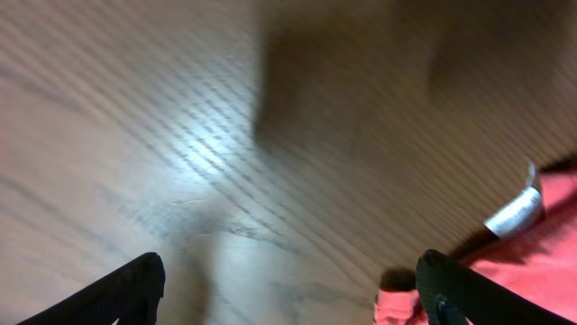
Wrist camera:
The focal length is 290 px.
Please tell me the depth of pixel (x=213, y=229) as seen from the camera.
A) 10.7 cm B) 4.1 cm C) 17.4 cm D) 6.6 cm
C)

How much distance separates the camera from pixel (x=77, y=116)?
A) 6.2 cm B) 9.7 cm C) 14.9 cm
C)

Quick one: pixel (x=290, y=191) or pixel (x=293, y=70), which is farther out from the camera?
A) pixel (x=293, y=70) B) pixel (x=290, y=191)
B)

what is distance of pixel (x=536, y=18) to the camera
A) 44.6 cm B) 24.0 cm C) 12.9 cm
C)

what depth is pixel (x=561, y=267) at
A) 6.2 cm B) 9.7 cm C) 24.2 cm D) 15.3 cm
D)

